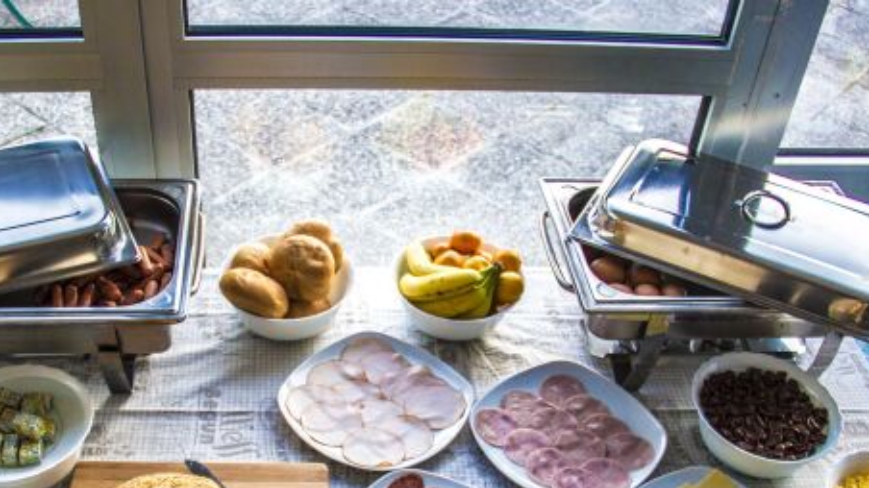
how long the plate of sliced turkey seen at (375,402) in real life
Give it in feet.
1 ft
